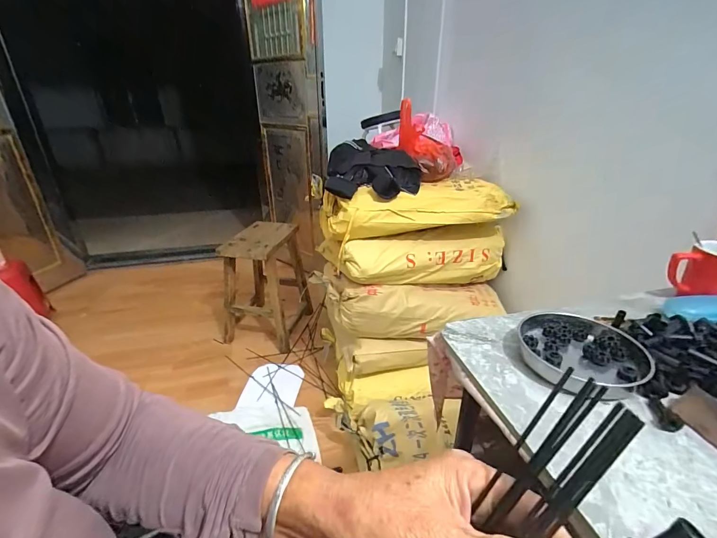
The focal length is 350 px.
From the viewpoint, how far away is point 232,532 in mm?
222

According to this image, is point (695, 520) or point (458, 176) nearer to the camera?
point (695, 520)

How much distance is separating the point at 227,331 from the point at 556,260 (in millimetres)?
1548

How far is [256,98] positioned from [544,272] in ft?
7.423

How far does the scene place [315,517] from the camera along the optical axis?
0.198 m

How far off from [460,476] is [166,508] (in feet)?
0.664

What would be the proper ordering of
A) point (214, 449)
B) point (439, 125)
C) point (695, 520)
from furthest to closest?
point (439, 125) → point (695, 520) → point (214, 449)

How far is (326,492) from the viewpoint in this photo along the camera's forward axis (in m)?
0.203

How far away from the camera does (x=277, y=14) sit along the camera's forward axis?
216.9cm

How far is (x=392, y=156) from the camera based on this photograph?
1.239 meters

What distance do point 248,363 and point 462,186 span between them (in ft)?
4.015

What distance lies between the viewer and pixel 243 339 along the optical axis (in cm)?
183.3

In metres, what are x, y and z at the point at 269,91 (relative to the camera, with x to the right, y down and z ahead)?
(-0.596, -1.184, 2.361)

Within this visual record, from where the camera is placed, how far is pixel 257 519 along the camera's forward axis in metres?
0.217

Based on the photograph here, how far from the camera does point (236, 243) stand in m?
1.639

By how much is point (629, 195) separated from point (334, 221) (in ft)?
3.092

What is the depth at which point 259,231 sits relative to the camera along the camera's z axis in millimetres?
1895

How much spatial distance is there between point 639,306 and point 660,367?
0.734 ft

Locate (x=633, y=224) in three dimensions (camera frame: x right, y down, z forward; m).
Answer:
(0.899, -0.146, 1.156)

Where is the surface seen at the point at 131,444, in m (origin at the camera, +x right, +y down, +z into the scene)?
(-0.165, 0.128, 0.258)

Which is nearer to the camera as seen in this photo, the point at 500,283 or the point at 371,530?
the point at 371,530

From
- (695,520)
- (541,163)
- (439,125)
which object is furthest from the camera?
(439,125)

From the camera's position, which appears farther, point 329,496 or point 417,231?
point 417,231
